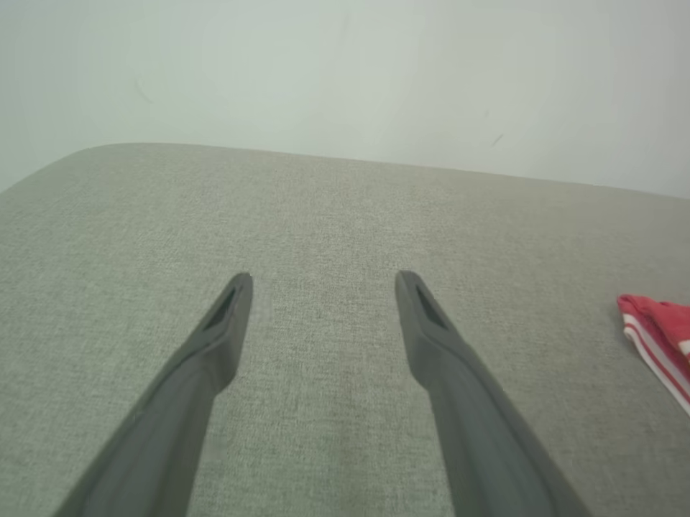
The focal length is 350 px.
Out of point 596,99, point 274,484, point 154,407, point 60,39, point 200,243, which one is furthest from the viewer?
point 596,99

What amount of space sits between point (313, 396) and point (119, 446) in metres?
0.12

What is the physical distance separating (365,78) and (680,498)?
55.1cm

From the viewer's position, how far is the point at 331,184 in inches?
13.38

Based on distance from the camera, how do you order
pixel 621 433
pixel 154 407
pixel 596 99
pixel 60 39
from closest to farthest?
pixel 154 407
pixel 621 433
pixel 60 39
pixel 596 99

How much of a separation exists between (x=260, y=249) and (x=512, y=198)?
0.27 metres

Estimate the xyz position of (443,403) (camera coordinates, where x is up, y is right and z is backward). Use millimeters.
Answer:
(-31, 21, -73)

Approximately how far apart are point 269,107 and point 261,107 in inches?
0.49

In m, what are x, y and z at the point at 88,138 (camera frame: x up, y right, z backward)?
(0.205, -0.432, -0.556)

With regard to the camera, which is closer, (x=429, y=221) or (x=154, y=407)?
(x=154, y=407)

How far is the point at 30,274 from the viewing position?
0.21 m

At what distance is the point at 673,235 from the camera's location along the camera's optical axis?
34.0 cm

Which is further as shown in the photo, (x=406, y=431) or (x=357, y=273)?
(x=357, y=273)

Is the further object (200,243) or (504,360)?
(200,243)

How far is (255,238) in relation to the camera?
25.1 centimetres

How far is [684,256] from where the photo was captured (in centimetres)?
30.6

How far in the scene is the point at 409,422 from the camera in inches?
6.36

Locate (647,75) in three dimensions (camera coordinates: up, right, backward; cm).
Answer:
(27.6, 45.5, -53.9)

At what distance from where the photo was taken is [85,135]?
0.55m

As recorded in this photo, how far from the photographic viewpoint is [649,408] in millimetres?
182

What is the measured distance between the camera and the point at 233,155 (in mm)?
388

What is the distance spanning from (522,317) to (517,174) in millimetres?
484

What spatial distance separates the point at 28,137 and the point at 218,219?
0.55m
